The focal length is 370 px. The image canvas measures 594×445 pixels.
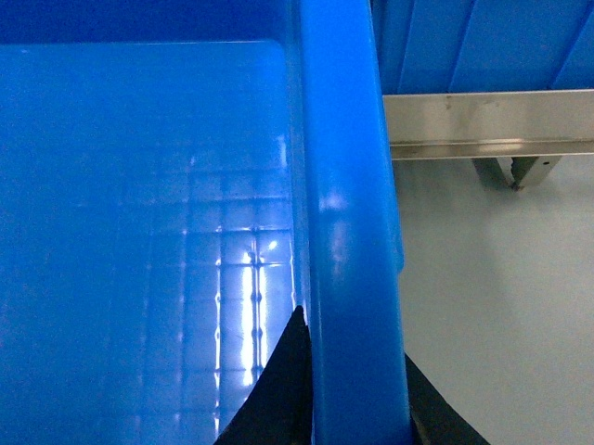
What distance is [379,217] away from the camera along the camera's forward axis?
0.072m

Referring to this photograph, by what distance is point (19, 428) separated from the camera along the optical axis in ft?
0.635

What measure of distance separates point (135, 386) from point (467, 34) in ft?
1.511

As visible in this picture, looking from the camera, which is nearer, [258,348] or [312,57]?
[312,57]

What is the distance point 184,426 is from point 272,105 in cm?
20.4

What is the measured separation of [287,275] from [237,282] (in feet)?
0.099

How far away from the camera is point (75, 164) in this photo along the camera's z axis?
24.3cm

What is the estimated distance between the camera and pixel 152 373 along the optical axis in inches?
8.03

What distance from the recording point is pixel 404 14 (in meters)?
0.382

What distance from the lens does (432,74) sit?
0.452m

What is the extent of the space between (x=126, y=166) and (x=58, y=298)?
0.091 metres

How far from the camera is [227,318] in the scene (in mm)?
215

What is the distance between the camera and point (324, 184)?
0.242 feet

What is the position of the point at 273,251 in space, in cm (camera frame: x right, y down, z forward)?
(-1.9, 1.3, 22.7)

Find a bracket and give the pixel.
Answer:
(516, 171)

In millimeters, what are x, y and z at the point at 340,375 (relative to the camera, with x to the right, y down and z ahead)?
(6, 26, 66)
